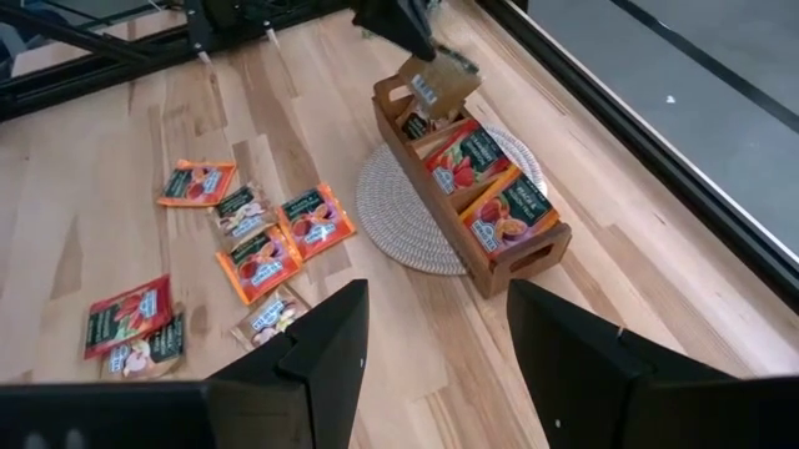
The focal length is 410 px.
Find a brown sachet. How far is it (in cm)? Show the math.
Pixel: (281, 307)
Edge pixels: (240, 341), (297, 295)
Span in pixels = √((297 − 240)² + (341 − 295)²) = 73 px
Physical span ≈ 6.4 cm
Distance = focal length × physical span / span in pixels = 410 × 6.4 / 73 = 35.9 cm
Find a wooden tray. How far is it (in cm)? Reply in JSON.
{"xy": [533, 255], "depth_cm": 32.8}
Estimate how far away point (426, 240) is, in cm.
39.3
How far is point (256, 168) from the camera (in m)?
0.48
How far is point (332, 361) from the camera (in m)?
0.07
